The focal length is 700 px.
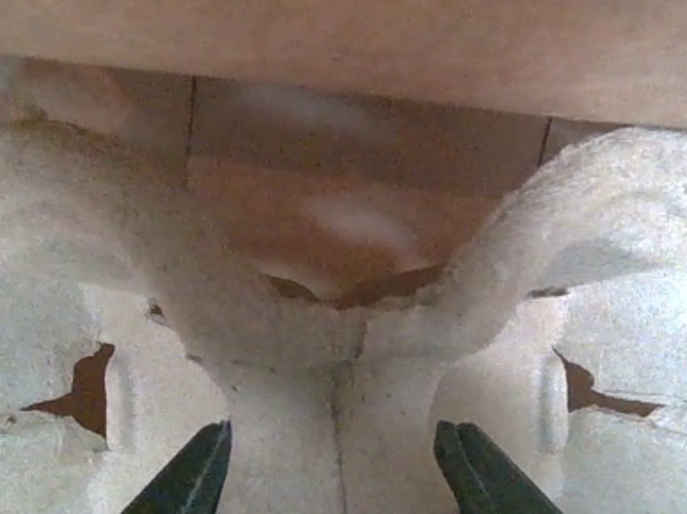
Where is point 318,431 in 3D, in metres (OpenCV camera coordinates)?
(-0.003, 0.018, 0.071)

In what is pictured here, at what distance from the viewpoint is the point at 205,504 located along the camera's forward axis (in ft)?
0.25

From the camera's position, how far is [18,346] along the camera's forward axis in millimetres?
108

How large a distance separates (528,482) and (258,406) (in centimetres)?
3.0

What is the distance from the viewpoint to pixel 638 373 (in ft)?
0.35

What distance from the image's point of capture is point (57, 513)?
116mm

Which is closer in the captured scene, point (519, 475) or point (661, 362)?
point (519, 475)

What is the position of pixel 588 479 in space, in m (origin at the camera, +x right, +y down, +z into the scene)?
(0.039, 0.036, 0.115)

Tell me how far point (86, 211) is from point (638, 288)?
78 millimetres

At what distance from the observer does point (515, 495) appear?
0.239ft

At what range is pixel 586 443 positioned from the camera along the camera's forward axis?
0.372 ft

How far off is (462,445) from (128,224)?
1.89 inches

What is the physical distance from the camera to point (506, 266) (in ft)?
0.24

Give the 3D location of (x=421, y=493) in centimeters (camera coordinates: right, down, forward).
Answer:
(0.8, 2.4, 7.3)

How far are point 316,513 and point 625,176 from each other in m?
0.05

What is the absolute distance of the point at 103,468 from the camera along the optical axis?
11.7cm

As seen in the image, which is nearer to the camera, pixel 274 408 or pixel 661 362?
pixel 274 408

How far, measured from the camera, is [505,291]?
73 millimetres

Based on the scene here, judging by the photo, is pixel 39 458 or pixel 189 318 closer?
pixel 189 318
